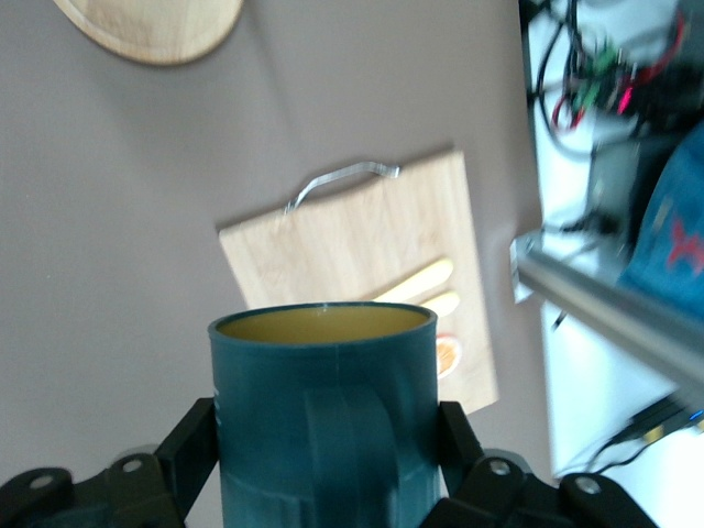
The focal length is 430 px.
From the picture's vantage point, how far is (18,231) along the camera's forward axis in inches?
13.24

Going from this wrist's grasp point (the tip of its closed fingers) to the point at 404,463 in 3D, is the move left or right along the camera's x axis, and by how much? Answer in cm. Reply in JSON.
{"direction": "right", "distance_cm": 2.4}

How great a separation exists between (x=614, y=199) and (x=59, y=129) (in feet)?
1.730

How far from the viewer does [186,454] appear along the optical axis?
12.2cm

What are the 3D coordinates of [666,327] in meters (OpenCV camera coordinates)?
(0.242, 0.046, 0.329)

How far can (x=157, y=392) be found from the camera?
42.5 cm

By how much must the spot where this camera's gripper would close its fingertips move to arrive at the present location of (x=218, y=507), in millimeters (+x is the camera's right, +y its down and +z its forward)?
(-155, 225, 344)

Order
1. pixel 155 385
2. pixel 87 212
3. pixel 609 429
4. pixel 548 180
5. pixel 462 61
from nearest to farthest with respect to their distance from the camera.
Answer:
pixel 87 212
pixel 462 61
pixel 155 385
pixel 548 180
pixel 609 429

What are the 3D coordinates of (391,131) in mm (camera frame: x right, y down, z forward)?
(33, -127, 393)

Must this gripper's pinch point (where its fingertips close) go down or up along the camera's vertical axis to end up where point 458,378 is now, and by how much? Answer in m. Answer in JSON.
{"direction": "down", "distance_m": 0.071}

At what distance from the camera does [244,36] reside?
1.087 ft

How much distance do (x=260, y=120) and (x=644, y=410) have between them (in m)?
0.741

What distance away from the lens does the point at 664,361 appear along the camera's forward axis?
1.057ft

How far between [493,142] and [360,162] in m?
0.141

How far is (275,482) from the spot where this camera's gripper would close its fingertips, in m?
0.059

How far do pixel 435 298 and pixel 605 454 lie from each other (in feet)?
1.656

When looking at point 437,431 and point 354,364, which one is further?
point 437,431

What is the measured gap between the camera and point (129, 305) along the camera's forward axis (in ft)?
1.259

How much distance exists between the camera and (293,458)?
0.343 ft

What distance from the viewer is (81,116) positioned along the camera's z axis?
32.0cm

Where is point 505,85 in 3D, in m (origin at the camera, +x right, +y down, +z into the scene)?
(0.145, -0.177, 0.409)

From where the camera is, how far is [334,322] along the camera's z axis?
170mm

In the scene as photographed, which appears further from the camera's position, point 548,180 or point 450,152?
point 548,180

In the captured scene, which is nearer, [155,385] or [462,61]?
[462,61]

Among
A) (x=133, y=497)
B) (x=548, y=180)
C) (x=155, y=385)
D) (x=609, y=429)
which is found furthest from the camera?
(x=609, y=429)

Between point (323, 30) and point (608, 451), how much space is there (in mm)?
765

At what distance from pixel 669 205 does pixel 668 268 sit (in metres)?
0.068
